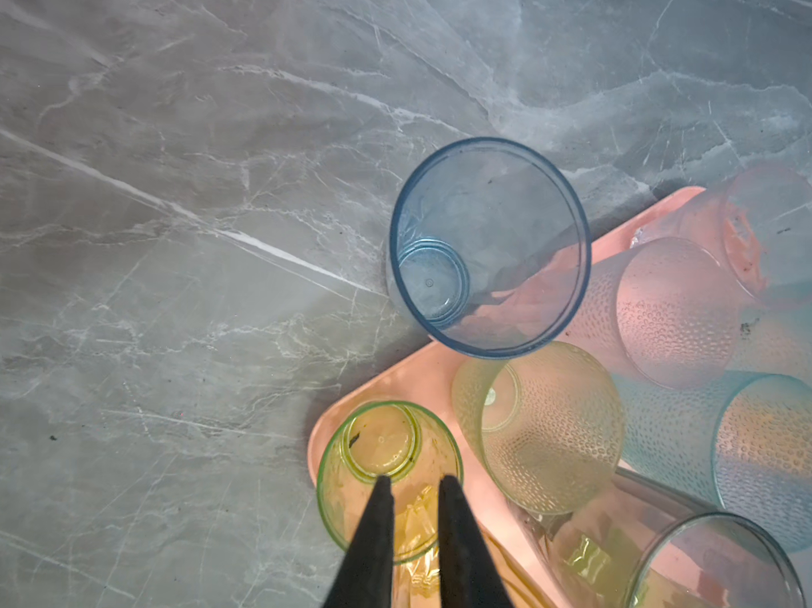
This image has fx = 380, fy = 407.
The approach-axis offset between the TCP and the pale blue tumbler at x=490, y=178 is 10.7 cm.
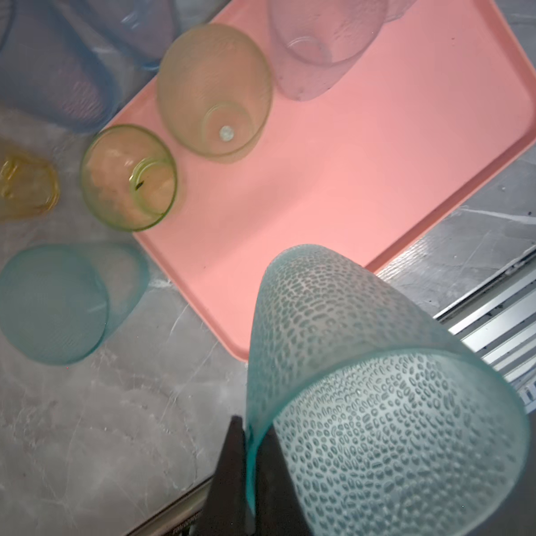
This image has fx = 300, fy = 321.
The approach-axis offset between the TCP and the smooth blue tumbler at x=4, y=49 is 12.8 cm.
